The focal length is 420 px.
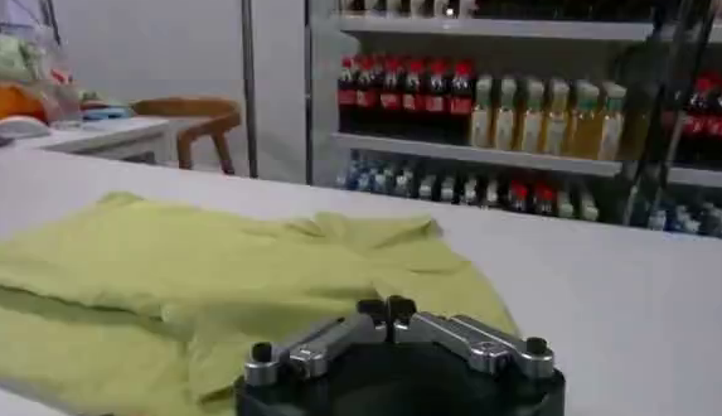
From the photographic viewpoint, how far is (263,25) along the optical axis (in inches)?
77.57

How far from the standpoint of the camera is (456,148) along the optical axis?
1.255 m

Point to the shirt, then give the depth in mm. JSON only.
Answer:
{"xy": [195, 262], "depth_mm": 423}

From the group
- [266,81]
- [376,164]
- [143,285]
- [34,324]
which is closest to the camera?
[34,324]

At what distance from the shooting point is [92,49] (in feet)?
7.753

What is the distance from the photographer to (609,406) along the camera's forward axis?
0.259m

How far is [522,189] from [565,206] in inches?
5.35

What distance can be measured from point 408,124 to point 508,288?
1.018 m

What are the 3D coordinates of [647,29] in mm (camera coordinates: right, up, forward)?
(744, 463, 1060)

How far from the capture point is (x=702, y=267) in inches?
17.29

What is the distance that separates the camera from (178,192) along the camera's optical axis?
2.033 ft

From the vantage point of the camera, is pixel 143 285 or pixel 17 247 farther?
pixel 17 247

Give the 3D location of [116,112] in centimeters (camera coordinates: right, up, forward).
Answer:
(-69.4, 26.9, 120.8)

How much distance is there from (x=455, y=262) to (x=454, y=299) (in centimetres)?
6.7

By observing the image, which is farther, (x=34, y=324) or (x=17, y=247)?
(x=17, y=247)

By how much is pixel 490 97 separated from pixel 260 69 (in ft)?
4.061

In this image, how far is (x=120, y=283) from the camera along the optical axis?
1.252 ft

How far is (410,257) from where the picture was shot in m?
0.446
